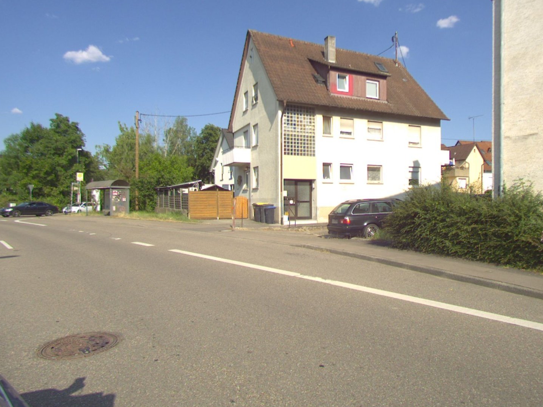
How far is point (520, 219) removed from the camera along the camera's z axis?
7.04 meters

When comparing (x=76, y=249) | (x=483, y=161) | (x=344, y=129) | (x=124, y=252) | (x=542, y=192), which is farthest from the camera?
(x=483, y=161)

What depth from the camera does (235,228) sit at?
650 inches

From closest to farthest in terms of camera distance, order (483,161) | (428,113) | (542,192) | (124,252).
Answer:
(542,192)
(124,252)
(428,113)
(483,161)

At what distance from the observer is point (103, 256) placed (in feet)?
32.5

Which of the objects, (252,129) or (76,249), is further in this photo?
(252,129)

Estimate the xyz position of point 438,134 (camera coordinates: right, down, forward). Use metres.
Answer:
(11.44, -4.62, 25.05)

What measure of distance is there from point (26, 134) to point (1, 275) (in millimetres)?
49593

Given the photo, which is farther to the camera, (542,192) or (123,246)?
(123,246)

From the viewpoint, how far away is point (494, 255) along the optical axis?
744cm

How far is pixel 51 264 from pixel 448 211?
9026 mm

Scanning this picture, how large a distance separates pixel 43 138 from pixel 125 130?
14.2 m

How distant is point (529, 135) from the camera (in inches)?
322

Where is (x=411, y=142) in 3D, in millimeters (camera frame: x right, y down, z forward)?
(9306, -3907, 24333)

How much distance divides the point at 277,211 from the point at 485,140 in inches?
2576

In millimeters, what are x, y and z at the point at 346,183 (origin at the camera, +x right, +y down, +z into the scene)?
(4512, -1197, 22339)

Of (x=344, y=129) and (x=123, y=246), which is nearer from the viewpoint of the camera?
(x=123, y=246)

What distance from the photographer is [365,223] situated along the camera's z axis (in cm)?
1281

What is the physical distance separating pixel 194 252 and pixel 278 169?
11486 millimetres

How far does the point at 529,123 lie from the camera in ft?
26.8

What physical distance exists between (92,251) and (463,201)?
9.73m

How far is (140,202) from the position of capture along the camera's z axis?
123 feet

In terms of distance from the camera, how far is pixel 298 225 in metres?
18.0
